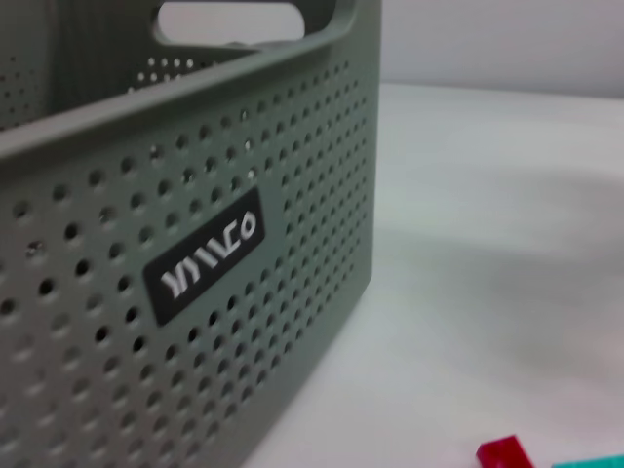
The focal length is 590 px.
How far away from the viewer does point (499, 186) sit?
1.575 ft

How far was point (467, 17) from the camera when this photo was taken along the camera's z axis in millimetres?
745

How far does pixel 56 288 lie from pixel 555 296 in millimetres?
281

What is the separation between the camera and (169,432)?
18.8 cm

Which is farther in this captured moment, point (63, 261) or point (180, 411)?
point (180, 411)

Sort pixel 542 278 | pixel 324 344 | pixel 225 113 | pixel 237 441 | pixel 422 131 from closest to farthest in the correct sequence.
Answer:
1. pixel 225 113
2. pixel 237 441
3. pixel 324 344
4. pixel 542 278
5. pixel 422 131

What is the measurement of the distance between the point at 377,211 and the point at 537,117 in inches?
11.30

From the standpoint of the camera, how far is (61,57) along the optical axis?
1.314 ft

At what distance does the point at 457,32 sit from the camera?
0.758 meters

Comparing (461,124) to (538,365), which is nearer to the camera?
(538,365)

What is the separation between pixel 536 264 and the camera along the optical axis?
370 mm

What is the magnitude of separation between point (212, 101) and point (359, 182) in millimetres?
131

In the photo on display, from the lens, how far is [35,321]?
140mm

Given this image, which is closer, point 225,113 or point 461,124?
point 225,113

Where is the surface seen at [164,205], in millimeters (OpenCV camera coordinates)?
(-39, -9, 167)

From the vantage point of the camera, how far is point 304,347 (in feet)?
0.867

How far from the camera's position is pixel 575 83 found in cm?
72.4

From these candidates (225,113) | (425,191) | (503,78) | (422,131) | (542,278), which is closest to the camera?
(225,113)

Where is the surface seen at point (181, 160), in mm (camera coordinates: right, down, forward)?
(-35, -22, 170)

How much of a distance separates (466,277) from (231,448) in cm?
19.4

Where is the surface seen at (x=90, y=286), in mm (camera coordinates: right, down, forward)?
(-54, 12, 150)

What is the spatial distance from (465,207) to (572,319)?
14.9 centimetres

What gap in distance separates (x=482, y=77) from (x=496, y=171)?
1.009 ft
